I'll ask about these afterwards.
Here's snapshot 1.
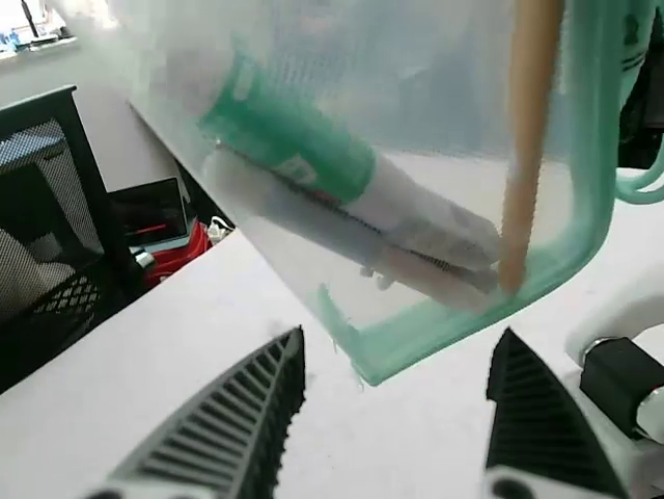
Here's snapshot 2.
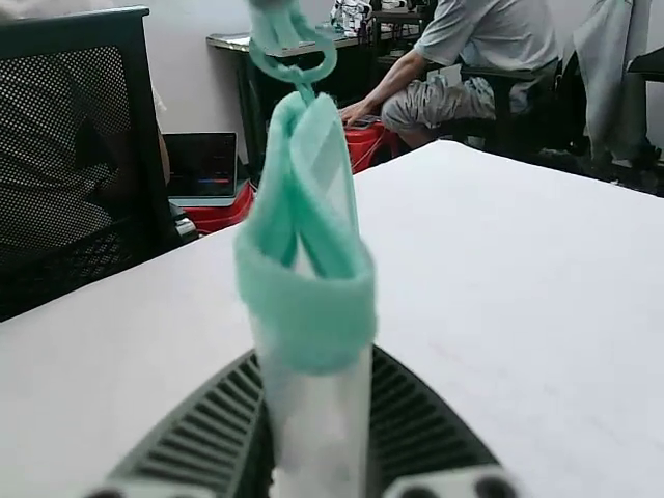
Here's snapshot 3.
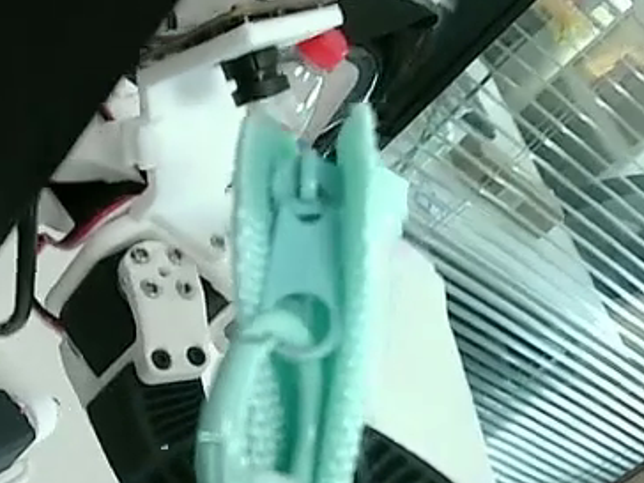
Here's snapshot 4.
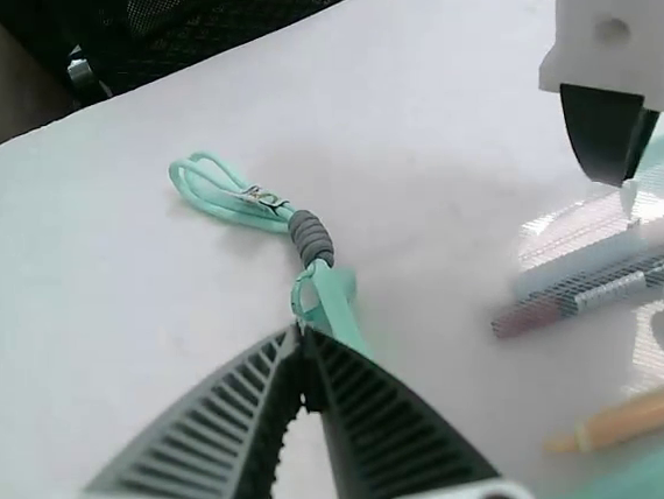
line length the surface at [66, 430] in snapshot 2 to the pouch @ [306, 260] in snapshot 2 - 29cm
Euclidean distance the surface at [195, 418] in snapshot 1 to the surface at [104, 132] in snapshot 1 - 265cm
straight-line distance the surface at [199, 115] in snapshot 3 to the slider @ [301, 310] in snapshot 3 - 14cm
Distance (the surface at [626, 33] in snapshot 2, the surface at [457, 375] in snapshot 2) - 156cm
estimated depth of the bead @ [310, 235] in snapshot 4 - 27cm
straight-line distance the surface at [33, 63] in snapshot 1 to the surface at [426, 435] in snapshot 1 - 249cm
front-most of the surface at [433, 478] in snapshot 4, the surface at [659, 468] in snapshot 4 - the surface at [433, 478] in snapshot 4
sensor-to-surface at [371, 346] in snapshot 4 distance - 24cm
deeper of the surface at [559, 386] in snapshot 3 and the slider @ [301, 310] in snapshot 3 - the surface at [559, 386] in snapshot 3
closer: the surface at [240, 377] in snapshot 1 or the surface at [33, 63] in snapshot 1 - the surface at [240, 377] in snapshot 1
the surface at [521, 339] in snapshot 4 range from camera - 22cm
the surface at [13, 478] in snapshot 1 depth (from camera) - 41cm
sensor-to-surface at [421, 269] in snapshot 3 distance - 91cm
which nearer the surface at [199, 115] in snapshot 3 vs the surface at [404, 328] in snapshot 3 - the surface at [199, 115] in snapshot 3
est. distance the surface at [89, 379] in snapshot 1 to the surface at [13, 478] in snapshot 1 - 11cm
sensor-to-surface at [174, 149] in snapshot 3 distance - 23cm
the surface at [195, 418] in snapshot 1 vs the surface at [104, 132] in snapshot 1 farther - the surface at [104, 132] in snapshot 1
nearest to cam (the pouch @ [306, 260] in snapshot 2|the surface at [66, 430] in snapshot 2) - the pouch @ [306, 260] in snapshot 2
